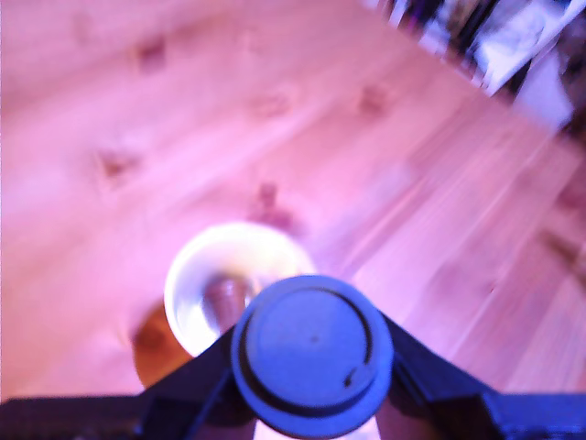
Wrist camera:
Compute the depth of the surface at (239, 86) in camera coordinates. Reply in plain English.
Maybe 43.1 cm.
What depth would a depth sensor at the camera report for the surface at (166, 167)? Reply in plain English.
Its depth is about 35.9 cm.
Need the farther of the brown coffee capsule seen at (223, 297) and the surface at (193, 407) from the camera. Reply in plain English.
The brown coffee capsule seen at (223, 297) is more distant.
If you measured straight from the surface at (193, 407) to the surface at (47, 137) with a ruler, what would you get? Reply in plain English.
Straight line: 35.4 cm.
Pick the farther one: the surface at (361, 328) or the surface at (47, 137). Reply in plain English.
The surface at (47, 137) sits farther back.
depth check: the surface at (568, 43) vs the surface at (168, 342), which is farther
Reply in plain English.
My answer is the surface at (568, 43).
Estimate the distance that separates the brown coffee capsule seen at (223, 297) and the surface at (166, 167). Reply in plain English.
approx 13.9 cm
